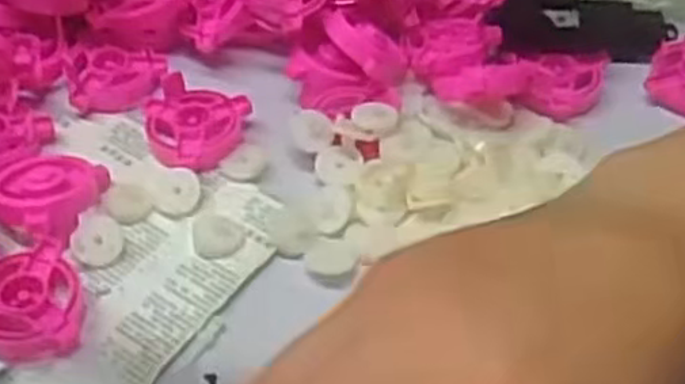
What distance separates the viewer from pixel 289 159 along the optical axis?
470mm

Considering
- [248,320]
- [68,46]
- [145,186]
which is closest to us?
[248,320]

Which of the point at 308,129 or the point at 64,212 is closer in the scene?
the point at 64,212

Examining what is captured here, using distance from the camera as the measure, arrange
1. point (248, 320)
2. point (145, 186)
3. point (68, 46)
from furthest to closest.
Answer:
point (68, 46), point (145, 186), point (248, 320)

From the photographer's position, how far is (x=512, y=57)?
51.2 cm

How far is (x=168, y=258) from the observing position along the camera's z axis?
427 millimetres

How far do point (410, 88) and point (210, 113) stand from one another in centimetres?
11.0

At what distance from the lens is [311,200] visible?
0.444 meters

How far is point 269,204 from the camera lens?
1.486ft

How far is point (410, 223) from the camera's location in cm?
43.4

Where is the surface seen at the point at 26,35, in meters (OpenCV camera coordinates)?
(-0.171, -0.084, 0.502)

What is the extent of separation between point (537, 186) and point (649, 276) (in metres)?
0.217

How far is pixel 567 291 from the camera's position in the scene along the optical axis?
0.223 metres

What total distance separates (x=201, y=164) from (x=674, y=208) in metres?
0.265

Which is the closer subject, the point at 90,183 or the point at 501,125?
the point at 90,183

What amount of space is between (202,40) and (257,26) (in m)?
0.033

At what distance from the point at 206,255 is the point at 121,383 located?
73 mm

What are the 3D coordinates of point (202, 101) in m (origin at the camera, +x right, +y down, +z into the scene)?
(-0.072, -0.047, 0.482)

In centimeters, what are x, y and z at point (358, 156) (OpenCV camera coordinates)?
(0.8, -1.7, 45.6)

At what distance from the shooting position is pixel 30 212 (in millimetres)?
415

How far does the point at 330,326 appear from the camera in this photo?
0.224 meters

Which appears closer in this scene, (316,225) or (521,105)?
(316,225)

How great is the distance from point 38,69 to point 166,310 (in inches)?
6.49
